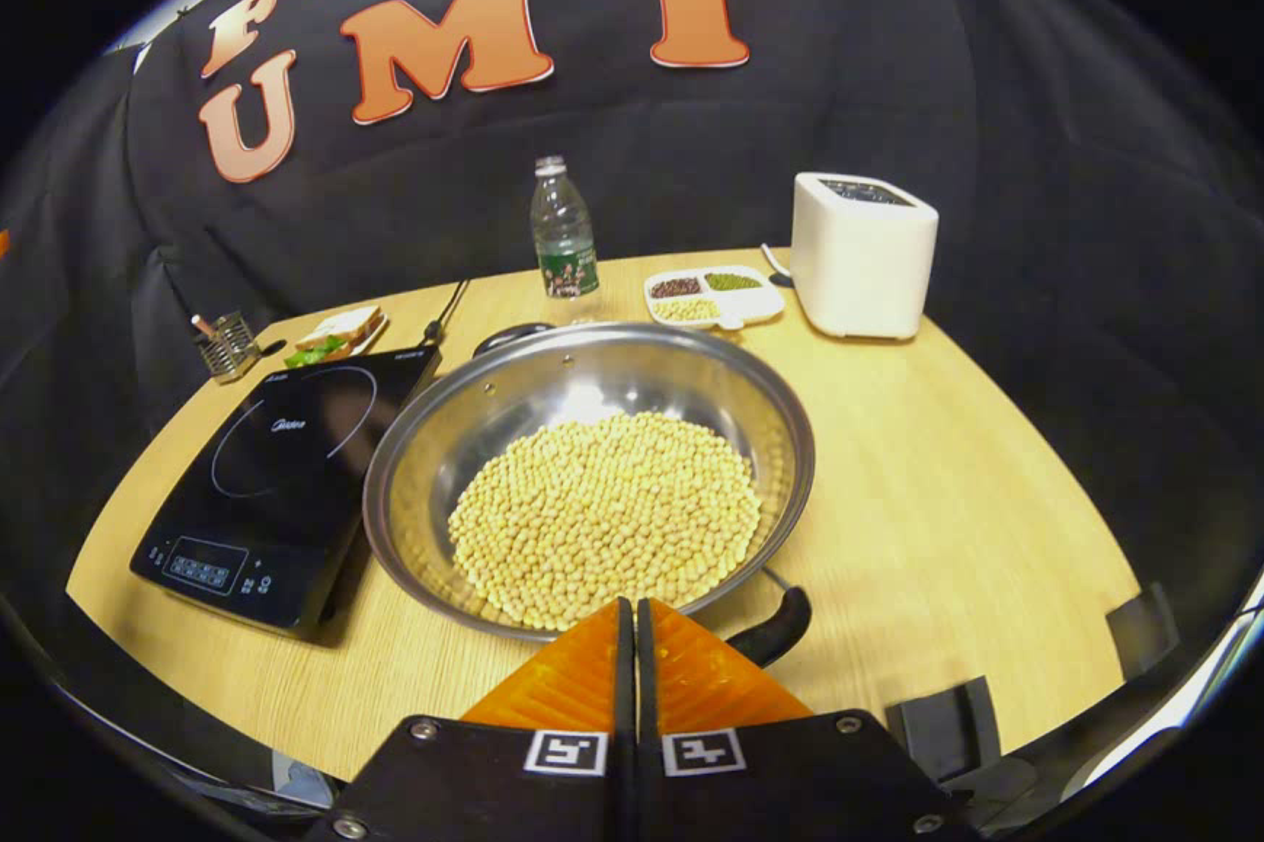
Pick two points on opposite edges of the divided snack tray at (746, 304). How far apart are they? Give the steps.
Real span ≈ 16.2 cm
Edges: (645, 297), (781, 297)
Apparent span = 781 - 645 = 136 px
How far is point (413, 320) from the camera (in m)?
0.621
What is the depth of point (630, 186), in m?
0.692
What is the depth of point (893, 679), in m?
0.167
